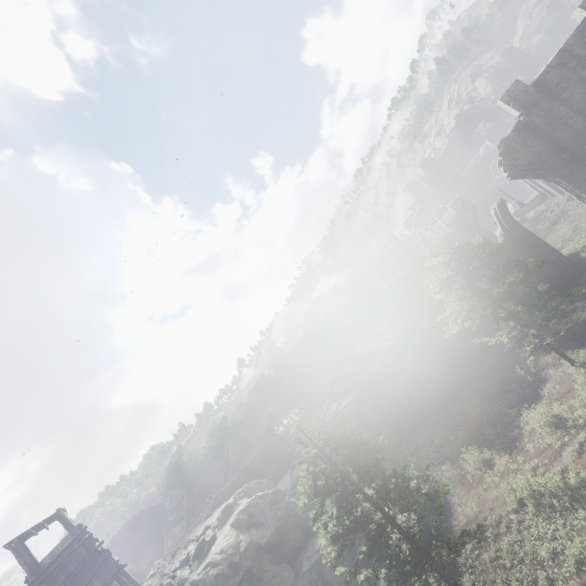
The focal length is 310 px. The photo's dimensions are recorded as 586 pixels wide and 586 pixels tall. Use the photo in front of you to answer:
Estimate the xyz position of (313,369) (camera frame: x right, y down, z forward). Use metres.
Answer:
(3.53, 12.91, 51.52)

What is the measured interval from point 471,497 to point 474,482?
2.70 feet

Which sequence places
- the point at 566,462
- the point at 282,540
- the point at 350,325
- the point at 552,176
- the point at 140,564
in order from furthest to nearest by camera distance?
the point at 140,564, the point at 350,325, the point at 552,176, the point at 282,540, the point at 566,462

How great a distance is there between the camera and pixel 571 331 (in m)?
16.6

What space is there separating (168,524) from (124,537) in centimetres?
3384

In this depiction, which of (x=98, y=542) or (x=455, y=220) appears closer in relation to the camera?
(x=98, y=542)

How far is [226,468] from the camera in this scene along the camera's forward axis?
39.7 m

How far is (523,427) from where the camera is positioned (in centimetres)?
1420

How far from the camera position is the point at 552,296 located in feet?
68.1

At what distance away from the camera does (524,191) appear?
6342cm

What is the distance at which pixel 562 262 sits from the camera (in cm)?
2033

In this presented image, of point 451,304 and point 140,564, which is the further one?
point 140,564

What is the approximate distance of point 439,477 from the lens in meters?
16.3

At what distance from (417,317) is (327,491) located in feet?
55.5

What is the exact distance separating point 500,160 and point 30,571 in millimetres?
39125

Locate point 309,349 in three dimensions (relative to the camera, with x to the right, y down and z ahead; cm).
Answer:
(267, 881, 4770)

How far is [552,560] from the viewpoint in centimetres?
919

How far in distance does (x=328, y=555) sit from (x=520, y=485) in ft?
25.5

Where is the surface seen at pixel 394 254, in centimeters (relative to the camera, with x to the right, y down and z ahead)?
(1417, -531, 4254)

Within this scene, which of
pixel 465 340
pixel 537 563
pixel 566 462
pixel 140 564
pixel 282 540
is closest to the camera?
pixel 537 563

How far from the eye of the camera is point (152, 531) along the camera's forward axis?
6597 centimetres

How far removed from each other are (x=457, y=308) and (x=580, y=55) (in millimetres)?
16580
